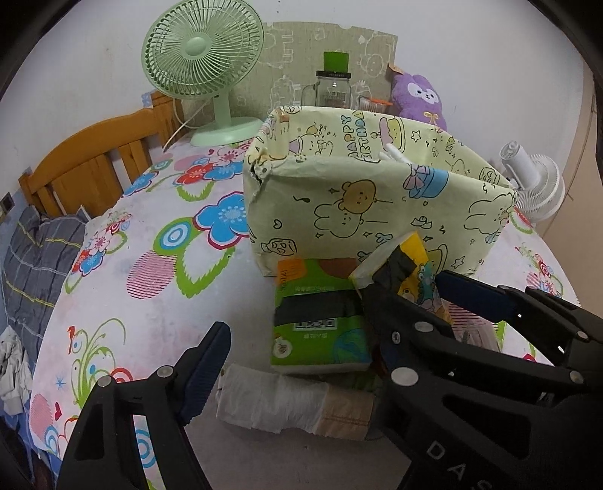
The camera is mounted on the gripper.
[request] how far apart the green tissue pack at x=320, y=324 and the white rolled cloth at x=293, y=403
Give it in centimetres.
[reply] 4.6 centimetres
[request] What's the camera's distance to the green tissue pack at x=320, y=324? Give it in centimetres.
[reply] 11.9 centimetres
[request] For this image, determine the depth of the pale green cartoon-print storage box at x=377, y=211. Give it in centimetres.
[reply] 12.9 centimetres
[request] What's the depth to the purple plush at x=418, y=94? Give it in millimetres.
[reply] 390 millimetres
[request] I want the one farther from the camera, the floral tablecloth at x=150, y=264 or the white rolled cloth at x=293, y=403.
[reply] the floral tablecloth
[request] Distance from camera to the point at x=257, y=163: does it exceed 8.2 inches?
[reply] no
